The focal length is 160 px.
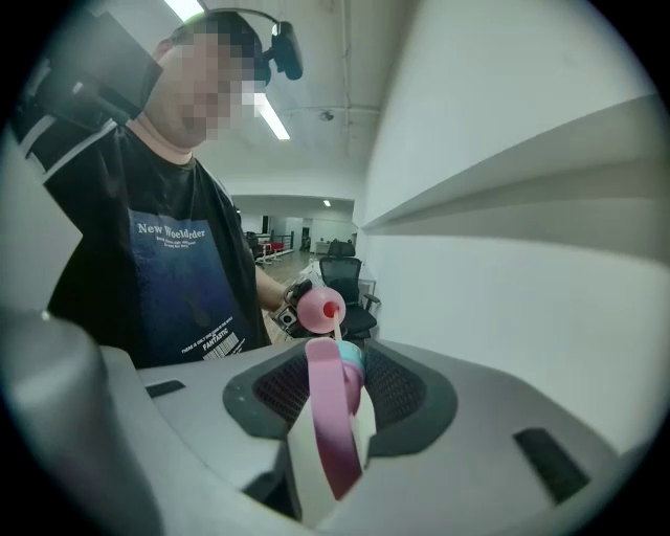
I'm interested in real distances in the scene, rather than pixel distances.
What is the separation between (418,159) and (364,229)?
258.0 cm

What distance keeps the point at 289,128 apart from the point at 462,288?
138.01 inches

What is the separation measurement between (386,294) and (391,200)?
85.7cm

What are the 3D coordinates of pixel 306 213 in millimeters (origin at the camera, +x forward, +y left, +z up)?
(4976, 1052, 1679)

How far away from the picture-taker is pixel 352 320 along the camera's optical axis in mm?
1534

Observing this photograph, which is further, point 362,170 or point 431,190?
point 362,170

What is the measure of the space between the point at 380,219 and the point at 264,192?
10.125ft

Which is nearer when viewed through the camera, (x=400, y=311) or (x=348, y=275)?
(x=400, y=311)

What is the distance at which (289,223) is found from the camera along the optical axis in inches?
207.27

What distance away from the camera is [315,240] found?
16.999 ft

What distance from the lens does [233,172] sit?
3241 mm

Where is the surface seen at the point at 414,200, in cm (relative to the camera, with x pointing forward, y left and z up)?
(70.7, -37.7, 31.6)

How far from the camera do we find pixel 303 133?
2.523m

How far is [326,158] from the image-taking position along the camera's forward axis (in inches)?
124.10

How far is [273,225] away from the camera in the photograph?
5.270 m

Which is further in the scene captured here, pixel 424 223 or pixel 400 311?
pixel 400 311

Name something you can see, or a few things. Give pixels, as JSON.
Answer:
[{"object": "thin tube", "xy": [337, 329]}]

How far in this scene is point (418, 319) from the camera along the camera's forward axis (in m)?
0.800
